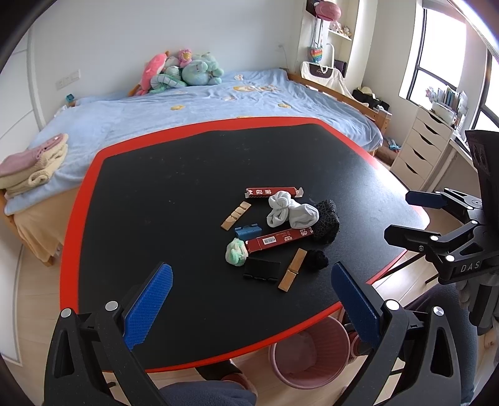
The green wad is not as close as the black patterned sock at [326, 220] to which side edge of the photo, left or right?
Right.
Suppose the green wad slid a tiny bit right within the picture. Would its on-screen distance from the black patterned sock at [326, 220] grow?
No.
